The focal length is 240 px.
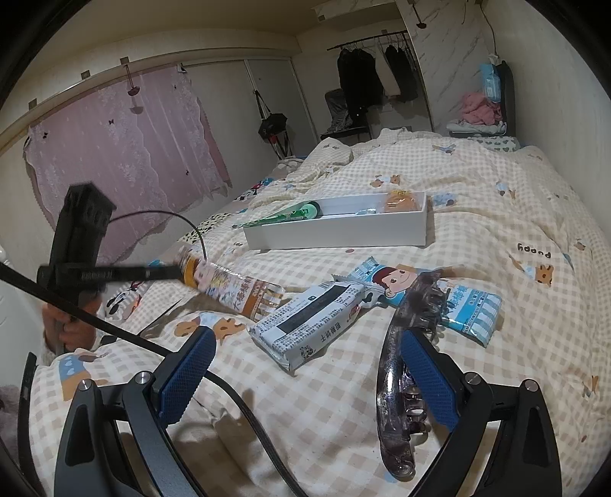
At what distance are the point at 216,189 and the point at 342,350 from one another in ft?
6.168

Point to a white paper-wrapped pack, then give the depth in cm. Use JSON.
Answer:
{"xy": [312, 319], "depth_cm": 15.4}

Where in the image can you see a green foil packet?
[290,215]

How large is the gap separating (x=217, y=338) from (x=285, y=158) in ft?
5.980

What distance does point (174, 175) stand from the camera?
1412 millimetres

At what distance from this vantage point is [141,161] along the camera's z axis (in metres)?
1.183

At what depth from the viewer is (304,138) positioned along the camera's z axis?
2.548 meters

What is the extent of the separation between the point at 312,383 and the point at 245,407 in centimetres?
4.0

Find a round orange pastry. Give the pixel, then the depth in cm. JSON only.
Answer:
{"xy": [400, 202], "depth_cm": 33.8}

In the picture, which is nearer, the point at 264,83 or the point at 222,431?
the point at 222,431

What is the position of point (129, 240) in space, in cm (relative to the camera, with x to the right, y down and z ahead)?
(-116.0, -13.7, 120.9)

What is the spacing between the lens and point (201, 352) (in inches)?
3.60

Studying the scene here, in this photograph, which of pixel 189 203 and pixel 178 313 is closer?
pixel 178 313

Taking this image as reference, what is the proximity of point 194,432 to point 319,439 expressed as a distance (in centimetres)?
6.0

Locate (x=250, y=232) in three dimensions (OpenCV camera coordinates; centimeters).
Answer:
(-8.9, -4.5, 35.8)

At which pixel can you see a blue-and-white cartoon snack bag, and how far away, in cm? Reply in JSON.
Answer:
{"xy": [398, 280], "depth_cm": 17.8}

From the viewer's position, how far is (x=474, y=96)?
3.034 feet

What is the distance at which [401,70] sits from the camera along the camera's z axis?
1.474 metres

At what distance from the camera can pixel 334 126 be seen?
228.4 cm

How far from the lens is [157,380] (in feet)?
0.206

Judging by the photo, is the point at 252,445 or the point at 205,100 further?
the point at 205,100
